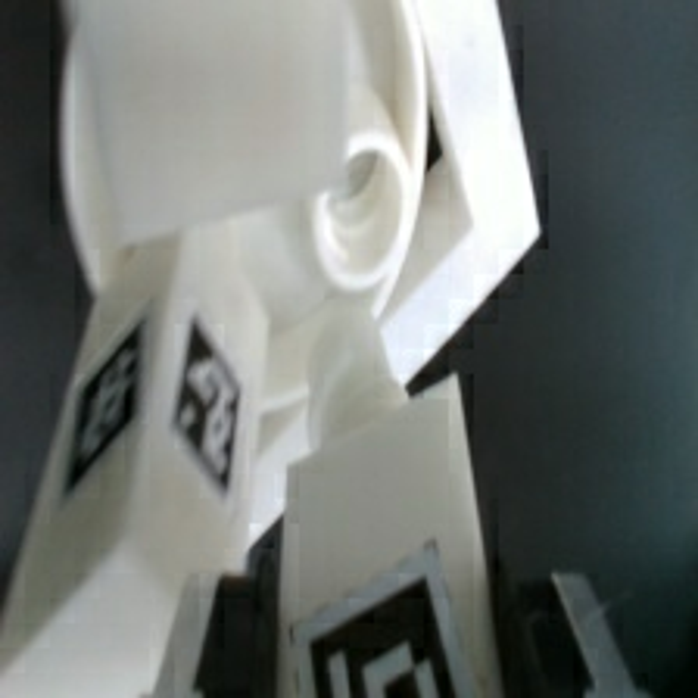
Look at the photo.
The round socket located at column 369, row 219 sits 17.2 cm from the camera.
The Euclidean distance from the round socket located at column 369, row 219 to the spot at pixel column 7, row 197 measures 11.7 cm.
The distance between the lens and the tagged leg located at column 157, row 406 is 10.8 cm.
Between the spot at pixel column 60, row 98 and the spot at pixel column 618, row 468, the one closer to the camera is the spot at pixel column 60, row 98.
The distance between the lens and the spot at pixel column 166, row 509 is 10.5 cm.
